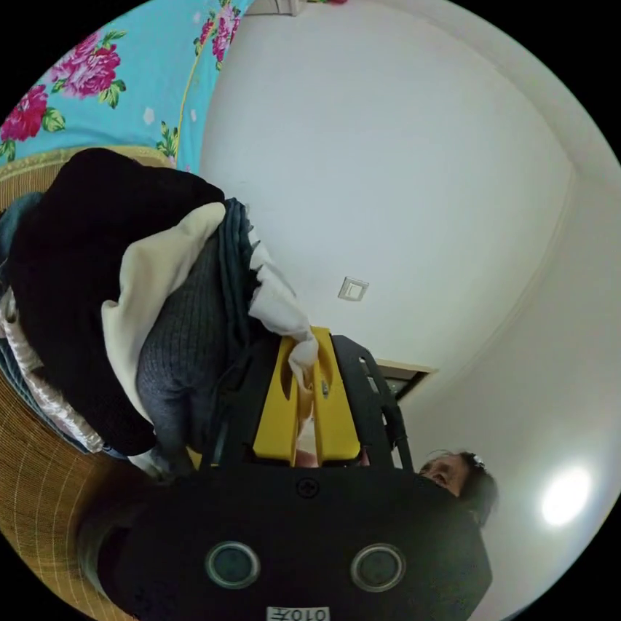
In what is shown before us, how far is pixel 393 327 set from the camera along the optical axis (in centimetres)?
145.4

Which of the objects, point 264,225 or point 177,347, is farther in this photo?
point 264,225

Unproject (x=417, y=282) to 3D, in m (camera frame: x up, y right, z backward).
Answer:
(0.195, 0.692, -1.226)

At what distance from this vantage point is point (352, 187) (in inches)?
36.14

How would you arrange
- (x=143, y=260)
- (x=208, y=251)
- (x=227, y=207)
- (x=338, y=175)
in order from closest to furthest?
1. (x=143, y=260)
2. (x=208, y=251)
3. (x=227, y=207)
4. (x=338, y=175)

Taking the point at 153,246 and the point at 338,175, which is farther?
the point at 338,175

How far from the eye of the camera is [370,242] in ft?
3.584

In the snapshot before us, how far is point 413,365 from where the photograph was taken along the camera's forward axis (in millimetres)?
1718

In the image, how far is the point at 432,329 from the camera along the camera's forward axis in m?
1.455

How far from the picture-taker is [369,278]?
4.009 feet

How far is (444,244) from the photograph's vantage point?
1.069 metres

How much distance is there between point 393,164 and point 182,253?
1067mm

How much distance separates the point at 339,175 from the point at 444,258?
0.798 meters

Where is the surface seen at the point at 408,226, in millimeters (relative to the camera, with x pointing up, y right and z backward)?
(477, 545, -1023)

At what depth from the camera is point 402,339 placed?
1529 millimetres

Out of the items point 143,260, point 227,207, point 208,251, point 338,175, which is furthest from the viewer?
point 338,175

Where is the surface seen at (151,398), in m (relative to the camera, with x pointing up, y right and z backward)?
(-0.085, -0.160, -0.154)

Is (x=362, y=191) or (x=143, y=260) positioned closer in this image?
(x=143, y=260)

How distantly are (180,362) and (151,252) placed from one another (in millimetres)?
114

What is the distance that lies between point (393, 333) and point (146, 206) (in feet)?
5.168

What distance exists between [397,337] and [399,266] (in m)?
0.601

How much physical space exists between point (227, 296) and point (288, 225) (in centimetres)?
91.7

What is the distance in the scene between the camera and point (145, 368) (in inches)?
5.77
